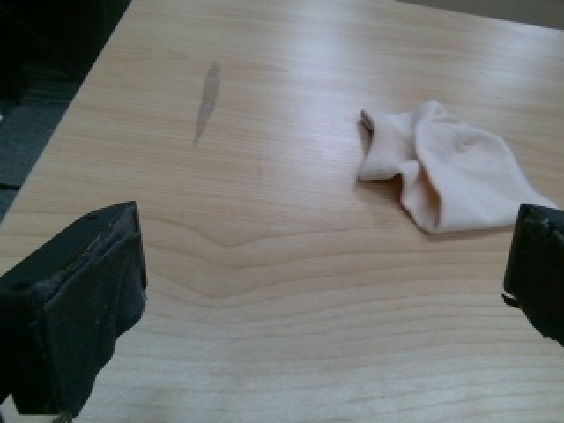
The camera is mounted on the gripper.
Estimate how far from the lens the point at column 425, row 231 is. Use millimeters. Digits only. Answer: 190
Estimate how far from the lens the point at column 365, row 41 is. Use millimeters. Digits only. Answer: 339
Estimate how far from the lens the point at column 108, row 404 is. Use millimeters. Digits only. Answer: 117
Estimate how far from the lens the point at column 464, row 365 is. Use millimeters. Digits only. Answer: 146
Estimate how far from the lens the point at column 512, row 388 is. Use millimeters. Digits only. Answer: 143
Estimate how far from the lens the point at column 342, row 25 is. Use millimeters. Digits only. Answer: 356
